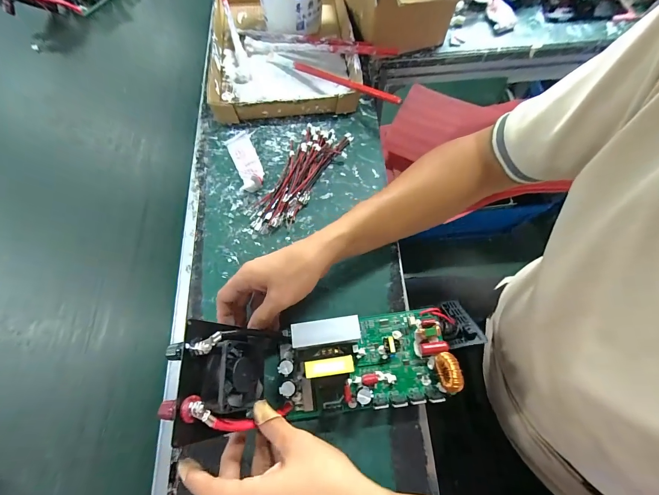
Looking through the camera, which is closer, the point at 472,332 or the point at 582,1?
the point at 472,332

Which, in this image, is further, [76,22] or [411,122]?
[411,122]

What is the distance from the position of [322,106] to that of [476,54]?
11.68 inches

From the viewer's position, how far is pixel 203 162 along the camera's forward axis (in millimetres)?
443

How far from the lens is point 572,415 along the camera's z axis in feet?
0.92

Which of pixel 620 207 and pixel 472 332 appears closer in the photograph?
pixel 620 207

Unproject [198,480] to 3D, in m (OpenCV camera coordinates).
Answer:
(-0.105, 0.186, 0.236)

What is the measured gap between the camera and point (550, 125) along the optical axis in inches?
10.45

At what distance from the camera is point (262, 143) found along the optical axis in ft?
1.49

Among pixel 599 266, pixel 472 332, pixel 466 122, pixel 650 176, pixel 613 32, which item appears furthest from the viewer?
pixel 466 122

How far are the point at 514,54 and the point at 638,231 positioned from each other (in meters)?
0.45

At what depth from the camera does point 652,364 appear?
20.3 centimetres

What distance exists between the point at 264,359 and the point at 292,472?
133 mm

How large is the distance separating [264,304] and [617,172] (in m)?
0.31

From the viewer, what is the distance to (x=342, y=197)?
16.30 inches

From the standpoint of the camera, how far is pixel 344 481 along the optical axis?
22.3cm

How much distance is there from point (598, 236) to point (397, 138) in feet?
2.78

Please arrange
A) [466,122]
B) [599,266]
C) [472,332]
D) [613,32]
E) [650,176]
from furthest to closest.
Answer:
[466,122]
[613,32]
[472,332]
[599,266]
[650,176]

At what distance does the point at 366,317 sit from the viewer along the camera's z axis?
1.153 feet

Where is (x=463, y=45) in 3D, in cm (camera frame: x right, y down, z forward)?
(23.3, -35.2, 51.4)

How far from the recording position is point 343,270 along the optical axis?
0.38 m

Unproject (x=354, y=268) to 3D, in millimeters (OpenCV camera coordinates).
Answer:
(32, 27, 378)

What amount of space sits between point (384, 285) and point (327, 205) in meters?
0.13
